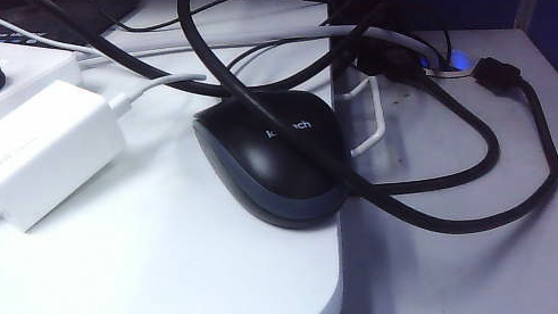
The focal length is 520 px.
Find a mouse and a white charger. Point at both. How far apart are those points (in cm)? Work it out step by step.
Mouse: pixel (280, 157), depth ≈ 22.3 cm
White charger: pixel (41, 151), depth ≈ 23.4 cm
Offset in the image plane ≈ 10.7 cm
Depth offset = 23.4 − 22.3 = 1.1 cm
Straight-line distance = √(offset in the image plane² + depth offset²) = √(10.7² + 1.1²) = 10.8 cm
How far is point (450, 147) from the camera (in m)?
0.38
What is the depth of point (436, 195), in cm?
34.0
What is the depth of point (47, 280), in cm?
21.8
